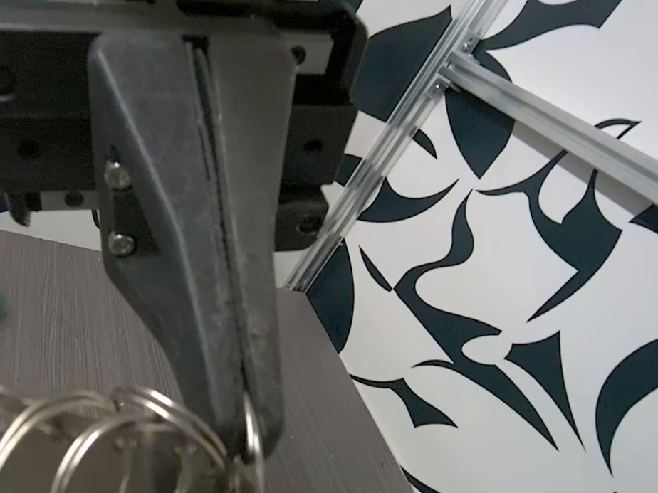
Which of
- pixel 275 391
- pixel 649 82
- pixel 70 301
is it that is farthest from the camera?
pixel 649 82

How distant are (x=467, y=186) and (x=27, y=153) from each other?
66.1cm

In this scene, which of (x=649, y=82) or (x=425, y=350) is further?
(x=425, y=350)

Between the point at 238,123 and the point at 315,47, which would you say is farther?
the point at 315,47

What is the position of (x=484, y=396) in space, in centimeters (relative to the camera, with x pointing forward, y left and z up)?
(63.8, -17.7, -17.2)

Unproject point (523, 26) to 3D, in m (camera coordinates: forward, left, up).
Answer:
(0.711, -0.236, 0.264)

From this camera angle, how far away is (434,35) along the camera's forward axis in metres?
0.755

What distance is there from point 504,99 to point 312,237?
1.898ft

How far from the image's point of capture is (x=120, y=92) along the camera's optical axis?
8.9 cm

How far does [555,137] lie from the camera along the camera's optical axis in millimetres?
615

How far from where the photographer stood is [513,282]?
2.120 feet

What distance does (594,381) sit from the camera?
56.6 cm

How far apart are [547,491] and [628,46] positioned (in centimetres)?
45.1

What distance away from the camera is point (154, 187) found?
0.281 ft

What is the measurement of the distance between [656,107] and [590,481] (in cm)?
35.7

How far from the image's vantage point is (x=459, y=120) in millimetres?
750

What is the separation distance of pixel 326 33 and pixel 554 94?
0.595 metres

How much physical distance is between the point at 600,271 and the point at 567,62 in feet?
0.779

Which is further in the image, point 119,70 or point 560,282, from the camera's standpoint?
point 560,282

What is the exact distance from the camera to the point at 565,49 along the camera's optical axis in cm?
66.3

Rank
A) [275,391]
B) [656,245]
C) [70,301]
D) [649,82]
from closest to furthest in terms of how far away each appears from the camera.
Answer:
[275,391], [70,301], [656,245], [649,82]

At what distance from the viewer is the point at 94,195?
130 mm

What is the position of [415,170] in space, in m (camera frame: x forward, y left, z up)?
(0.790, -0.119, 0.107)
